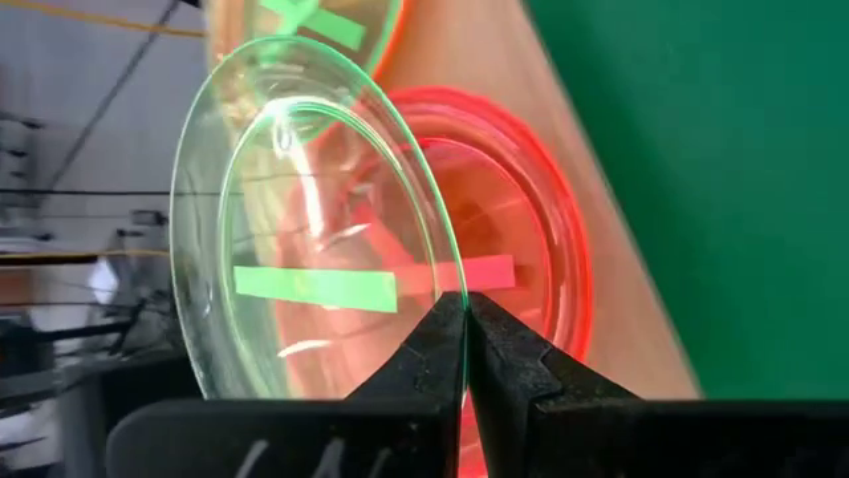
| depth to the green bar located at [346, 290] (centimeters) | 15.9 |
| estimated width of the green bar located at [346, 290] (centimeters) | 1.3 |
